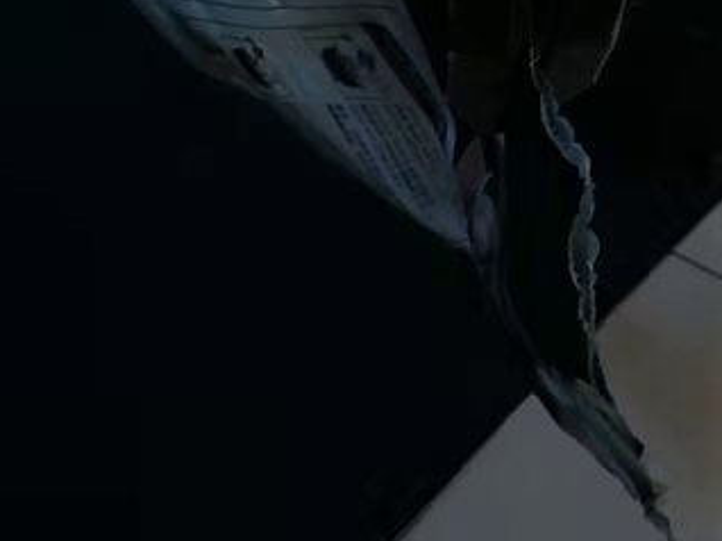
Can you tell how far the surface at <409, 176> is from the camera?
~147 mm
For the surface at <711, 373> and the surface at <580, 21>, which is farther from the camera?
the surface at <711, 373>
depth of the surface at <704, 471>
~846 mm
